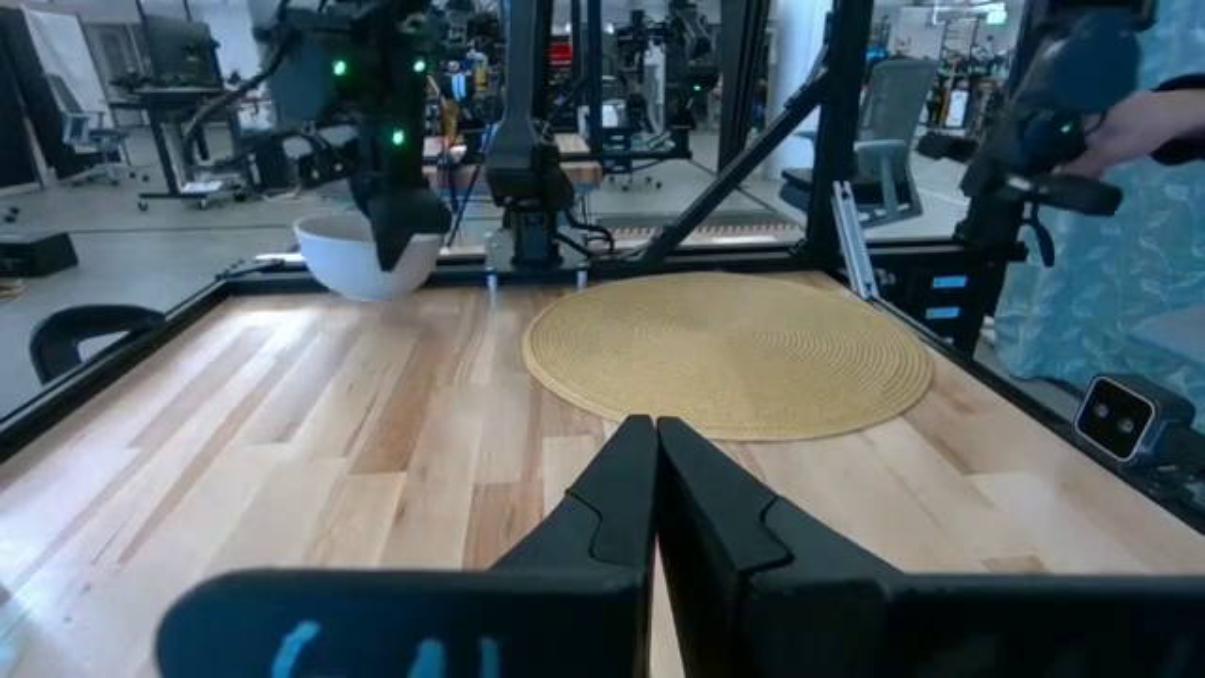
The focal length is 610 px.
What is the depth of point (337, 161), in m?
0.511
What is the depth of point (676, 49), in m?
1.699
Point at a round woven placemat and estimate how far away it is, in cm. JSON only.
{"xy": [759, 356], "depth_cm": 55.5}
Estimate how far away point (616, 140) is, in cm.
228.6
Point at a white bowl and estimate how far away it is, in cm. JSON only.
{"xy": [336, 243], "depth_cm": 59.5}
